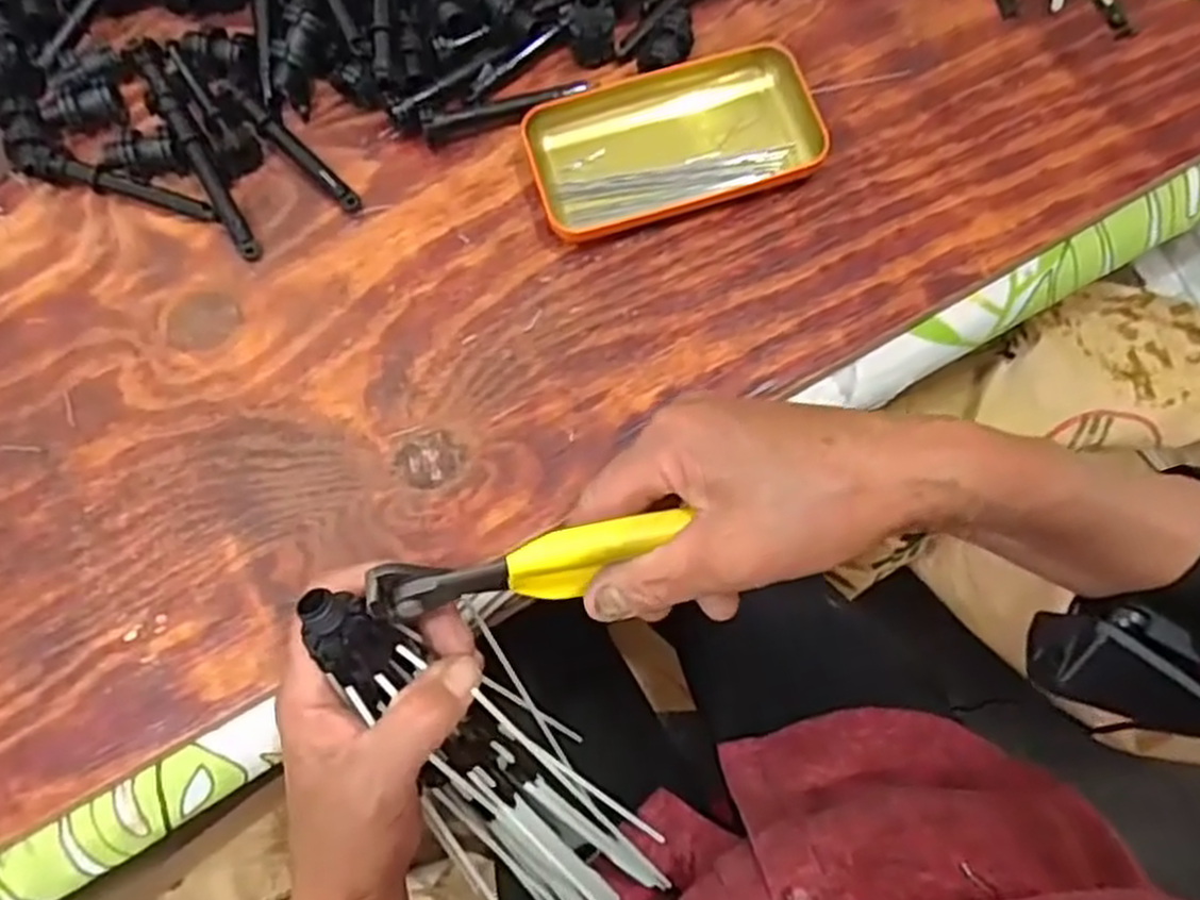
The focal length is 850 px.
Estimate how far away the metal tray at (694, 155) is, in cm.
42.9
